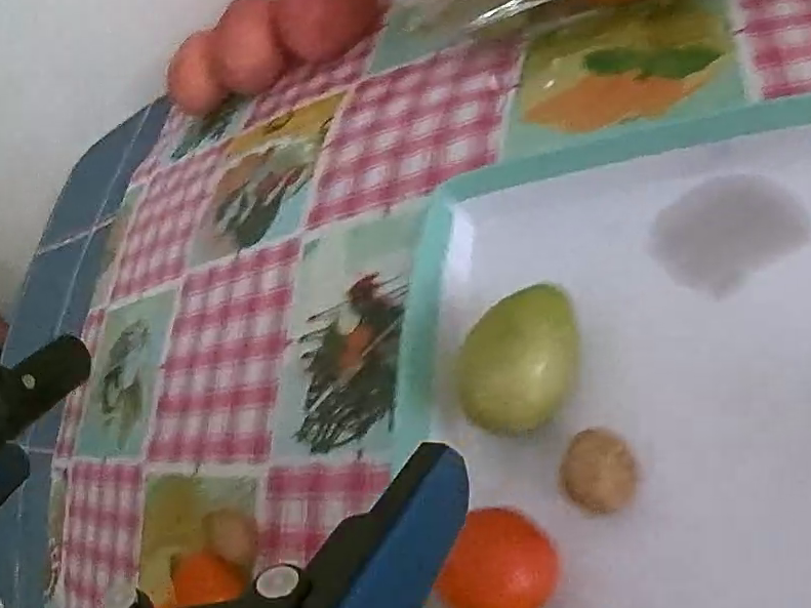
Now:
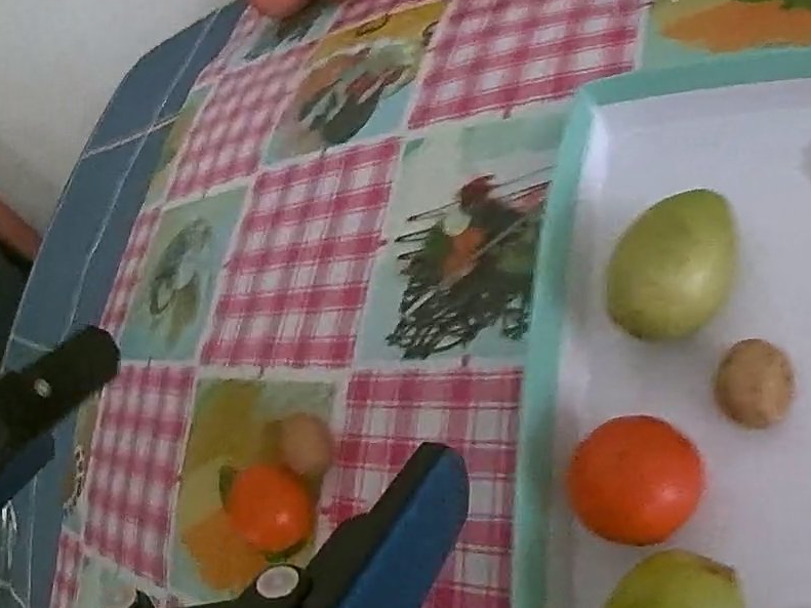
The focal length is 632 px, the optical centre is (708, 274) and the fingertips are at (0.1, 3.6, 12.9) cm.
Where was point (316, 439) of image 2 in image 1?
[242, 531]
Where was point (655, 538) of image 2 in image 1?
out of view
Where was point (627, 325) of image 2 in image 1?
[480, 423]
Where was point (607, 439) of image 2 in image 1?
[469, 529]
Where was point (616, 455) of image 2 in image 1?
[475, 545]
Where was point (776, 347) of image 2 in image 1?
[615, 435]
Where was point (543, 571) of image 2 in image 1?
out of view
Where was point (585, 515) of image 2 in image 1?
[452, 599]
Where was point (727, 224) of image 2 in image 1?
[567, 316]
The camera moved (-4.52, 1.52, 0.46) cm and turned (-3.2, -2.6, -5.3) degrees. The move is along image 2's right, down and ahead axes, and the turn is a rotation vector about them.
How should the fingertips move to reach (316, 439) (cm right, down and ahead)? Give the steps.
In image 1: (242, 531)
Lens distortion: too large to triangulate
Depth ≈ 21.0 cm
Right of the camera ≈ -15.6 cm
Down from the camera ≈ 6.6 cm
Offset = (right, down, depth) - fingertips = (-15.6, 6.6, 21.0) - (0.1, 3.6, 12.9) = (-15.7, 3.0, 8.1) cm
Between the fingers? no
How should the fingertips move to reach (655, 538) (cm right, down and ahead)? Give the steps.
In image 1: out of view, so can't triangulate
Depth ≈ 16.6 cm
Right of the camera ≈ -1.5 cm
Down from the camera ≈ 7.4 cm
Offset = (right, down, depth) - fingertips = (-1.5, 7.4, 16.6) - (0.1, 3.6, 12.9) = (-1.6, 3.8, 3.7) cm
Between the fingers? no
